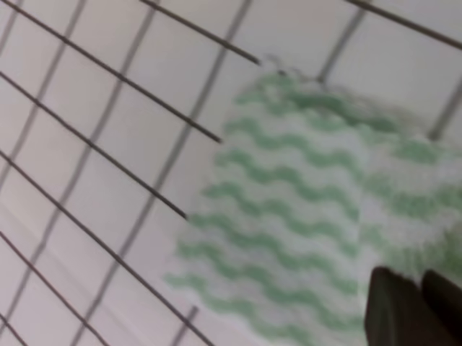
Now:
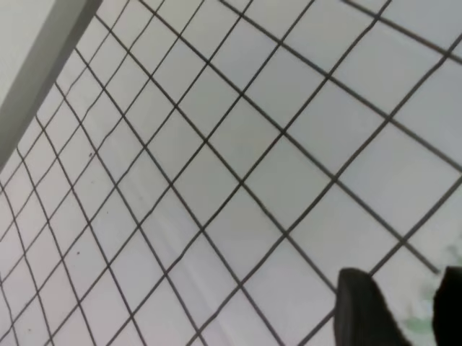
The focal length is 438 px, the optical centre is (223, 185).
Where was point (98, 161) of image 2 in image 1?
out of view
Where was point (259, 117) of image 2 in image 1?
[55, 43]
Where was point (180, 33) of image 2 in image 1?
out of view
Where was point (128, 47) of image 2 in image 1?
out of view
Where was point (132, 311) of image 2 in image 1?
out of view
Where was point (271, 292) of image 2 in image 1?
[97, 210]
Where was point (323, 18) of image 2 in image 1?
out of view
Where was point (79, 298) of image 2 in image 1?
out of view
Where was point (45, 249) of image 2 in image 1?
out of view
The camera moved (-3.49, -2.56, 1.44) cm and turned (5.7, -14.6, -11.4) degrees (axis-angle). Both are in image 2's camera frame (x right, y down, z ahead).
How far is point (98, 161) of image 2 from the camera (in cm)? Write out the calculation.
In image 1: out of view, so can't triangulate
Depth by eye ~ 35.1 cm
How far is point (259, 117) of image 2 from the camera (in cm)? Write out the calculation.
In image 1: (55, 43)
Lens distortion: small
With the camera's turn undone = (55, 43) rotated by (-5.7, 14.6, 11.4) degrees = (200, 79)
Disparity in x = 200 - 259 = -59 px
Pixels from centre = 200 - 223 = -23 px
Depth = (focal length * move right - pixels from centre * move ahead) / disparity = (438 * (-3.49) - (-23) * 1.44) / (-59) = (-1528.62 - (-33.12)) / (-59) = -1495.5 / (-59) = 25.3 cm
